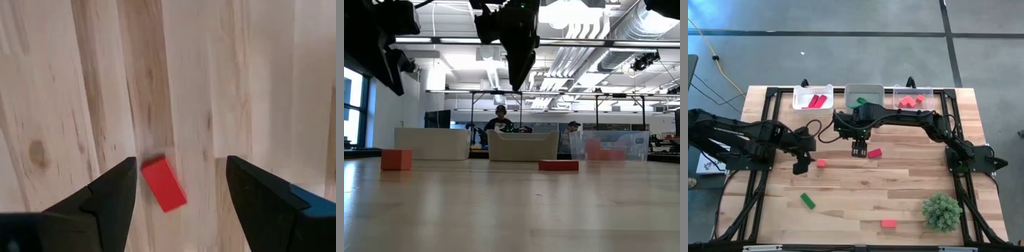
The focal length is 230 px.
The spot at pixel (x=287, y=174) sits 27 centimeters from the camera.
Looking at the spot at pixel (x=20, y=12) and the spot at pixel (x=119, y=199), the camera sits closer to the spot at pixel (x=119, y=199).
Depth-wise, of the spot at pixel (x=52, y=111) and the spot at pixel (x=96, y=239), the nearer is the spot at pixel (x=96, y=239).
